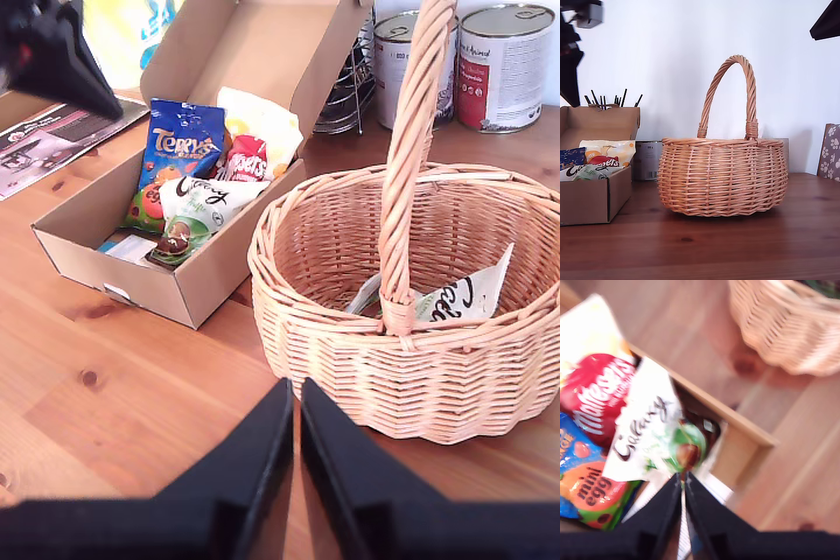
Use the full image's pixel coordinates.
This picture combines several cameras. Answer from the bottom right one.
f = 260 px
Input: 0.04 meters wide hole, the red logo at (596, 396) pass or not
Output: No
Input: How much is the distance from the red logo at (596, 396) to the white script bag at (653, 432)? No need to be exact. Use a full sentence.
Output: The distance from the red logo at (596, 396) to the white script bag at (653, 432) is 0.06 meters.
